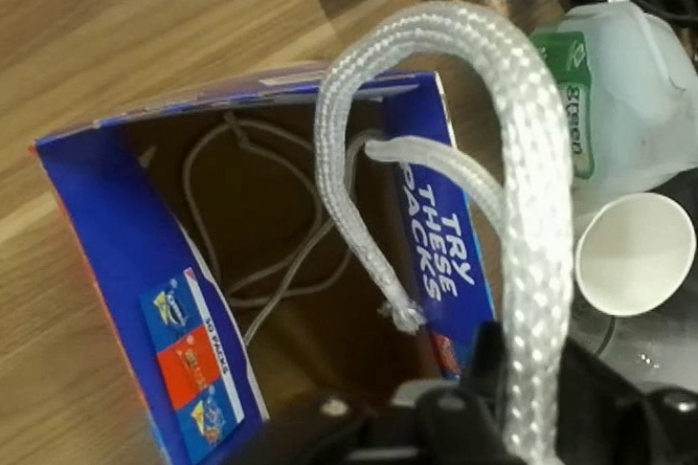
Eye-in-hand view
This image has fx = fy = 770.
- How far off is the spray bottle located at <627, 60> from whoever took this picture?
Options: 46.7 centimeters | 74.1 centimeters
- 46.7 centimeters
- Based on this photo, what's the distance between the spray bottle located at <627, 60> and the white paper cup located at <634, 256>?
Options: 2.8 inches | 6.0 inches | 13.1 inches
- 6.0 inches
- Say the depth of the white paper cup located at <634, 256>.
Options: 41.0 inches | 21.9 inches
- 21.9 inches
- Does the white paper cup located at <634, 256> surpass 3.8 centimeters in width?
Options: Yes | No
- Yes
